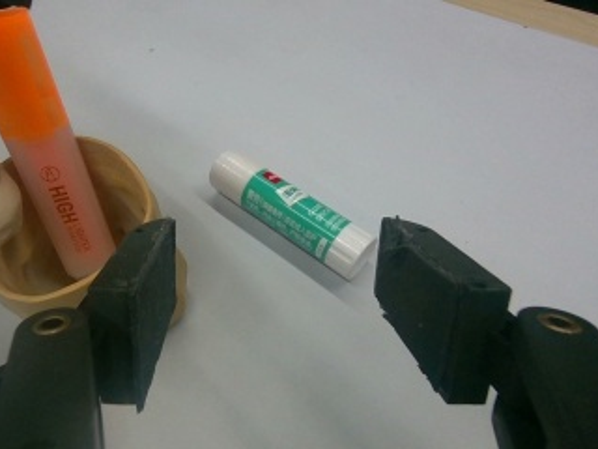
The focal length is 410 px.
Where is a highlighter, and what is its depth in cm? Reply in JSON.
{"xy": [2, 57], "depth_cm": 12.7}
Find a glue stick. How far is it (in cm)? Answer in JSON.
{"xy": [294, 214], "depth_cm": 20.4}
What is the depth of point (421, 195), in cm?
23.5
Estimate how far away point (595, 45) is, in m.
0.308
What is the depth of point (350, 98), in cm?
29.2
